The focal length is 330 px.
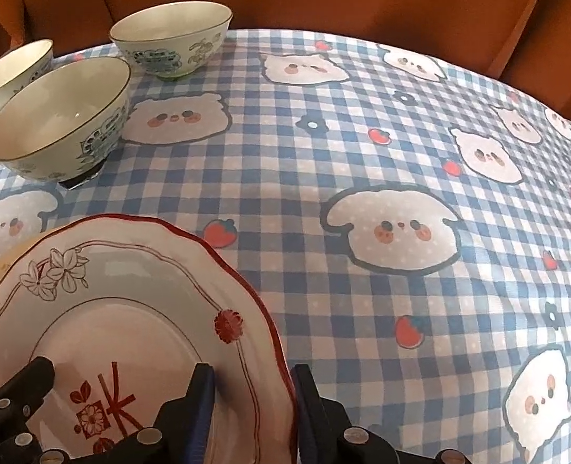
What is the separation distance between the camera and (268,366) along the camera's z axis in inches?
4.03

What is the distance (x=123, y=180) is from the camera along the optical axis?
23.5 centimetres

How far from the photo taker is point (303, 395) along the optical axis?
3.64 inches

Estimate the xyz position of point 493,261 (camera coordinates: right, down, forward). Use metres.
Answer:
(0.180, 0.016, 0.238)

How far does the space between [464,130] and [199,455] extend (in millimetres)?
404

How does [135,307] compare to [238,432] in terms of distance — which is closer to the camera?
[238,432]

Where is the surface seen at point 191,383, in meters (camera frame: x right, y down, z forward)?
(-0.031, 0.049, 0.096)

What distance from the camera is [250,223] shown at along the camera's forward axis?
0.22 metres

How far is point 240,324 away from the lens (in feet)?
0.36

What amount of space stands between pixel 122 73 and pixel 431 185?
10.60 inches

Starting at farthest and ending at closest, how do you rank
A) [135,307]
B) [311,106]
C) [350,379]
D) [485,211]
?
[311,106], [485,211], [350,379], [135,307]

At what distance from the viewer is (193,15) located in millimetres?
304

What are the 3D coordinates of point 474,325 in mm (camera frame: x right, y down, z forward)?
(143, 61, 205)

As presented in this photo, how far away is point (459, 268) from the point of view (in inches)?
8.98

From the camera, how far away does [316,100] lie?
0.31 metres

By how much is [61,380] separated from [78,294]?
1.75 inches

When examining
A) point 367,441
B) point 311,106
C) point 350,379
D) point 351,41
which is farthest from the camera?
point 351,41

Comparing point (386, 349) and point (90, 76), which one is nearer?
point (386, 349)

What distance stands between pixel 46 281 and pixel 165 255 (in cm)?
6.9

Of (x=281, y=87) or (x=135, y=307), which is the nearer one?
(x=135, y=307)

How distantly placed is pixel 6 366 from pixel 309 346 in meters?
0.17

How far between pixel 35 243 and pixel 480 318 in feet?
0.95

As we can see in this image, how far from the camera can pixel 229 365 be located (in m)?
0.11
